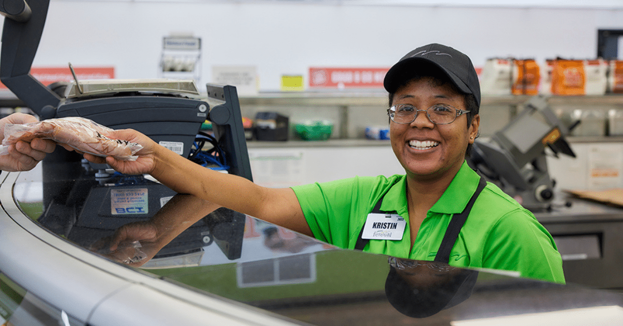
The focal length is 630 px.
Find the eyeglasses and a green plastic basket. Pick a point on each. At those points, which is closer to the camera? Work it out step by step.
Eyeglasses: pixel (431, 112), depth ~ 121.4 cm
Green plastic basket: pixel (314, 130), depth ~ 311.5 cm
Compare the depths: 121.4 < 311.5
Answer: eyeglasses
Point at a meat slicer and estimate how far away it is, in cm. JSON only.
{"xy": [524, 154], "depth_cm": 255.5}
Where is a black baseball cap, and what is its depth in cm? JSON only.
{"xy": [440, 60], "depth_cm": 116.7}
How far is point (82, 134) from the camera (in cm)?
106.5
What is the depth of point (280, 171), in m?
3.004
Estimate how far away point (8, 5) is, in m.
1.219
